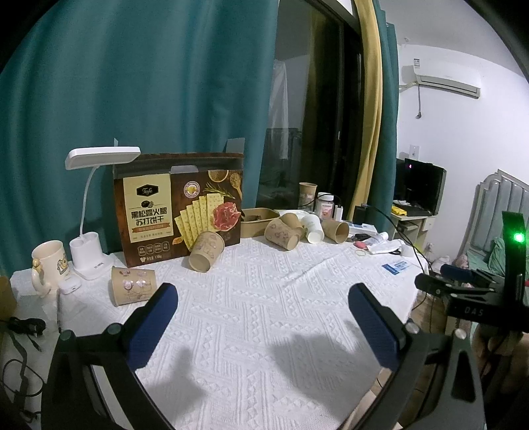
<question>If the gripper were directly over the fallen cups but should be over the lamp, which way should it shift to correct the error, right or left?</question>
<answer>left</answer>
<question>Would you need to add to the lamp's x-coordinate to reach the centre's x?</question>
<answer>yes</answer>
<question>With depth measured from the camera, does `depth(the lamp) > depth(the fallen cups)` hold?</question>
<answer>no</answer>
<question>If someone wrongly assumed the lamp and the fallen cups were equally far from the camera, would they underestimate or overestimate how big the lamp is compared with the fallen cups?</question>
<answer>overestimate</answer>
